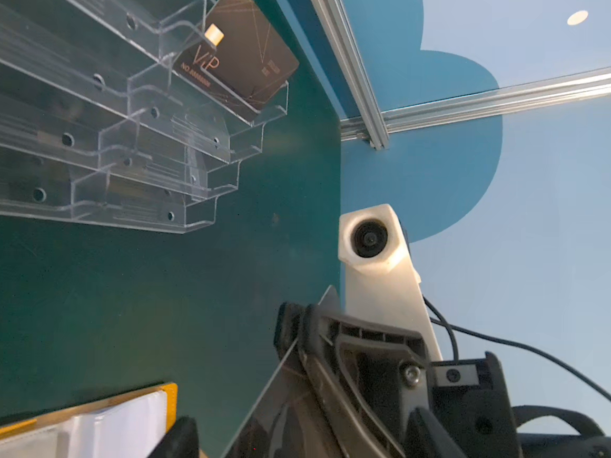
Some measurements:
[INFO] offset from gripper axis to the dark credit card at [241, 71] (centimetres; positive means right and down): (-3.4, -7.0)
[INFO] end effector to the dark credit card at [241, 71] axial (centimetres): 18.4
